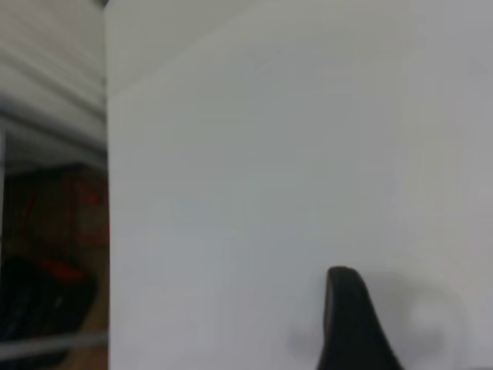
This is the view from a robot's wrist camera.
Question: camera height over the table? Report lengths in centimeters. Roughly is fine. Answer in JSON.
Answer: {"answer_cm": 58}

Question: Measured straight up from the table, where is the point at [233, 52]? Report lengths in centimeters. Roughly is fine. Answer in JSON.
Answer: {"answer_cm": 0}

